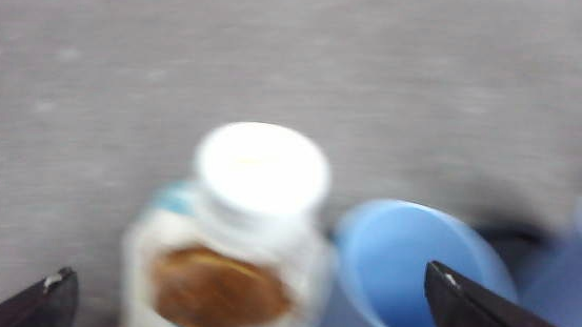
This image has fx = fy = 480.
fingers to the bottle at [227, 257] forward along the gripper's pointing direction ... 0.6 centimeters
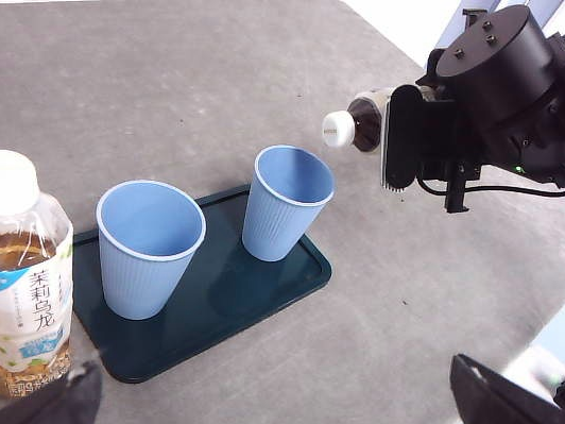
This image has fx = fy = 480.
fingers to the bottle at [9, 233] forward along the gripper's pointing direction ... 14.3 centimeters
